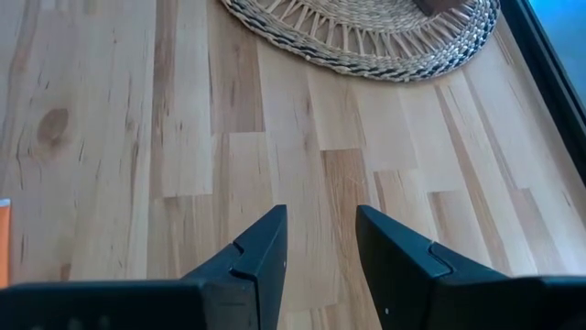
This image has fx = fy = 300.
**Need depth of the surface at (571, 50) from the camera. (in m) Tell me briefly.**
0.343 m, roughly.

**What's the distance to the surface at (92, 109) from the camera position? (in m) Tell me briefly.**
It's 0.222 m away.

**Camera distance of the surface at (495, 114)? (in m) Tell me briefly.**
0.307 m.

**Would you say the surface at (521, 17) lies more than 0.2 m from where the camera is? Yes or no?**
yes

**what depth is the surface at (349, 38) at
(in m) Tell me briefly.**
Depth: 0.298 m.

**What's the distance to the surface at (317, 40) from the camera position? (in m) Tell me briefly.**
0.284 m.

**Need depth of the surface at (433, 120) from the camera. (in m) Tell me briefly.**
That's 0.287 m.

